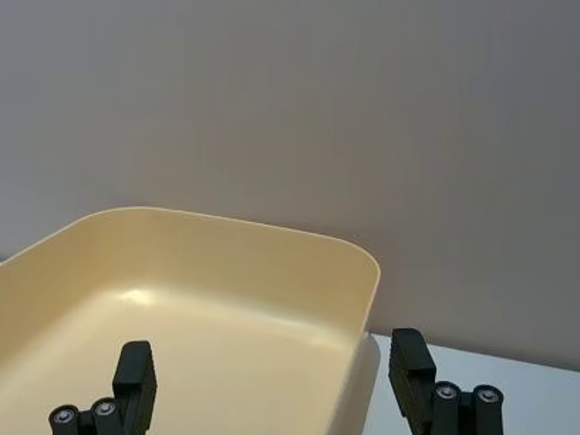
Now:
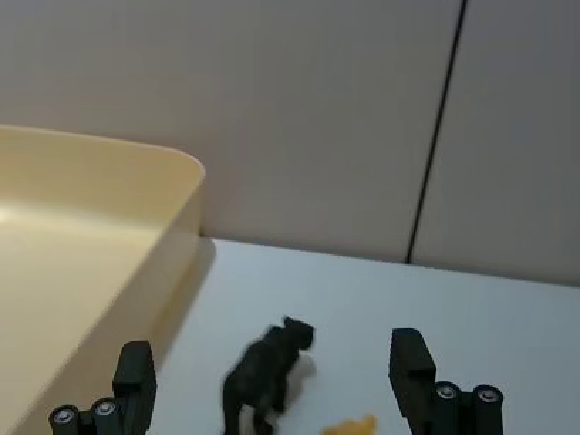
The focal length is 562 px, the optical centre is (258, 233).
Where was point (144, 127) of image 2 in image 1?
[309, 214]
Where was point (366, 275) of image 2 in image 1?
[562, 390]
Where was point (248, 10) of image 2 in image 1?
[440, 95]
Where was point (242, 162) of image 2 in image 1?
[416, 255]
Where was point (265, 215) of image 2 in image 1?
[437, 312]
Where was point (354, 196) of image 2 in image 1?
[548, 298]
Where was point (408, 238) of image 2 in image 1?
out of view
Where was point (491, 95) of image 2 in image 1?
out of view
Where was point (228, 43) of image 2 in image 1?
[413, 129]
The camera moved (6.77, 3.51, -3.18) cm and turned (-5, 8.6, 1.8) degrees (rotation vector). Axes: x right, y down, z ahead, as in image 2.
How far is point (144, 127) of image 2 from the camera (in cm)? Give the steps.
Match in image 1: (309, 214)
Lens distortion: small
Corrected for the turn = (309, 214) rotated by (5, -8.6, -1.8) degrees = (223, 164)
Disparity in x = 223 − 144 = 79 px
Pixels from centre = 223 − 258 = -35 px
Depth = (focal length × move right − pixels from centre × move ahead) ÷ disparity = (562 × 6.77 − (-35) × (-3.18)) ÷ 79 = (3804.74 − 111.3) ÷ 79 = 3693.44 ÷ 79 = 46.8 cm
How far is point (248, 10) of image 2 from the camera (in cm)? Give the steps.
Match in image 1: (440, 95)
Lens distortion: small
Corrected for the turn = (440, 95) rotated by (5, -8.6, -1.8) degrees = (349, 43)
Disparity in x = 349 − 248 = 101 px
Pixels from centre = 349 − 258 = 91 px
Depth = (focal length × move right − pixels from centre × move ahead) ÷ disparity = (562 × 6.77 − 91 × (-3.18)) ÷ 101 = (3804.74 − (-289.38)) ÷ 101 = 4094.12 ÷ 101 = 40.5 cm
